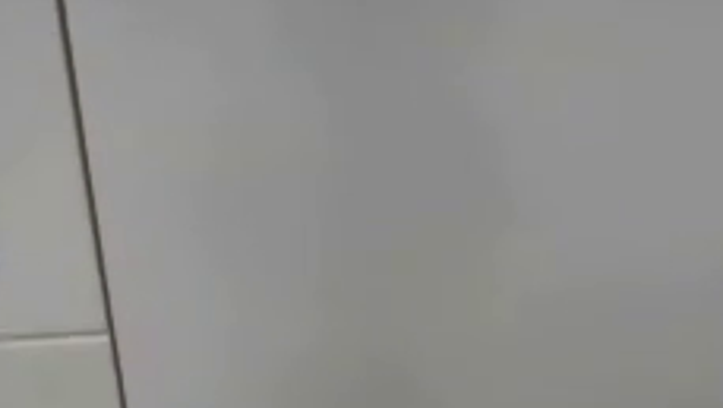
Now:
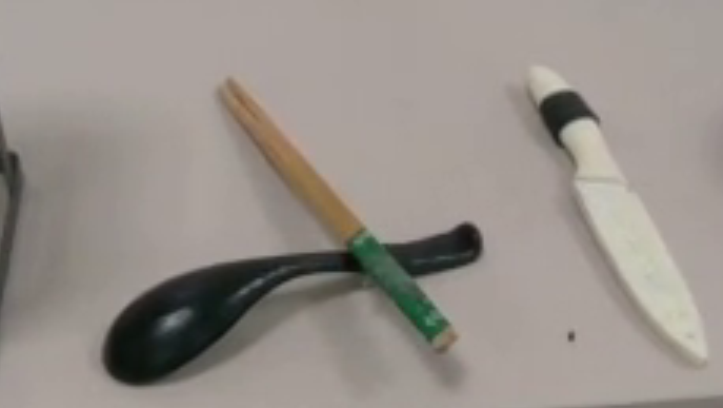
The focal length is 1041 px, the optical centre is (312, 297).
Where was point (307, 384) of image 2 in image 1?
out of view
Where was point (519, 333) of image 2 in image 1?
out of view
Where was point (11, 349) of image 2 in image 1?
out of view
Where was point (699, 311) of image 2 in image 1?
out of view
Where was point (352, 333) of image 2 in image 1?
out of view
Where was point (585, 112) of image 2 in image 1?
out of view
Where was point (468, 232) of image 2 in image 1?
out of view
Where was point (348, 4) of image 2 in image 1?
out of view
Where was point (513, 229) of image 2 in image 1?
out of view
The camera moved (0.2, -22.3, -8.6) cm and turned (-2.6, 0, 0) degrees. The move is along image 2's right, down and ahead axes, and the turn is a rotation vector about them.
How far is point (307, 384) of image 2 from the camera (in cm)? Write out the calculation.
In image 1: out of view, so can't triangulate
Depth ≈ 38.6 cm
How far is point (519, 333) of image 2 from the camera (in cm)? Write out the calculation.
In image 1: out of view, so can't triangulate
Depth ≈ 40.8 cm
